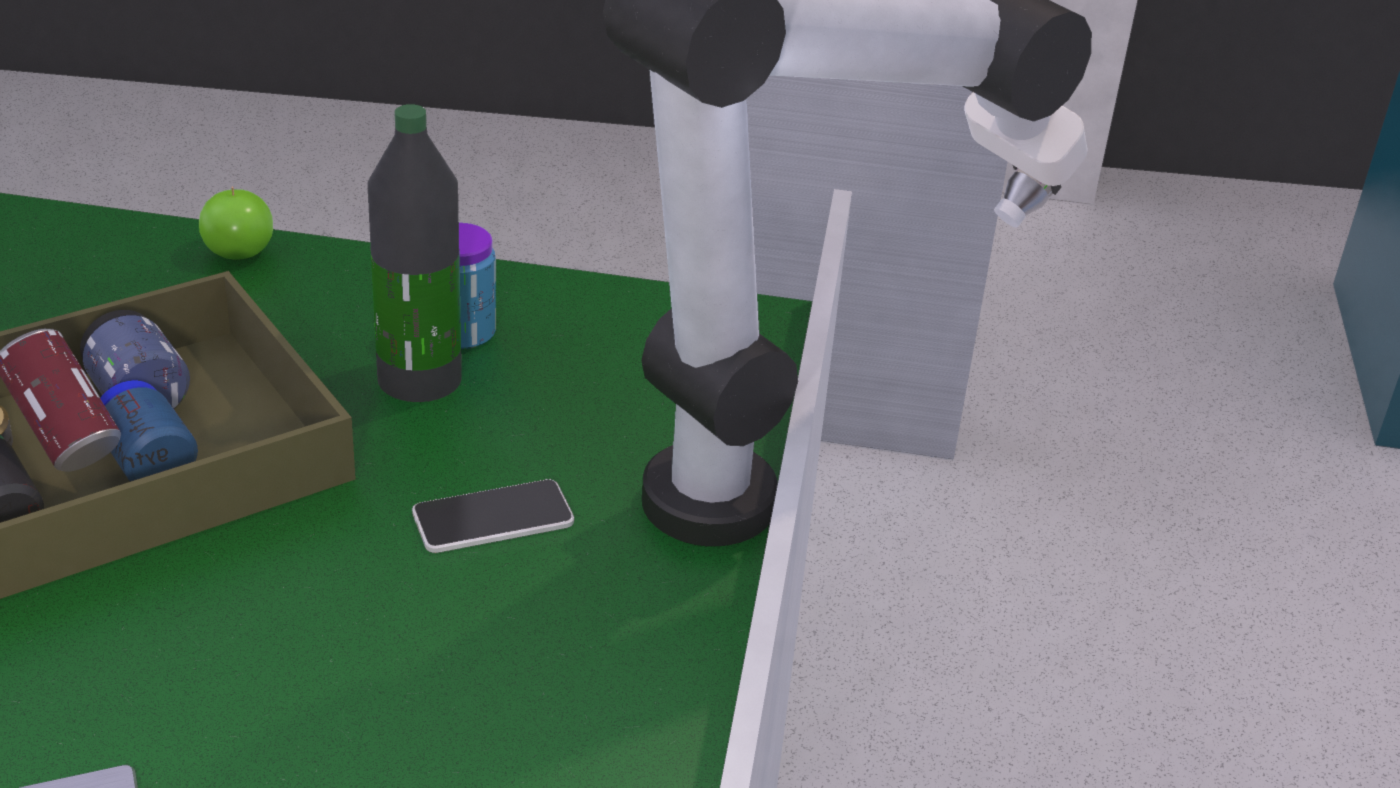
> Guess how far the phone at <492, 515> is from the lens. [metres] Digits only.
1.71
> distance camera the jar at <147, 431>
[metres] Digits only.
1.68
> So is the spot at <1305, 218> further from the camera than 2 metres, would you say?
yes
> How far is the jar at <147, 431> away from the phone at <492, 515> (metres)? Digits only.
0.33
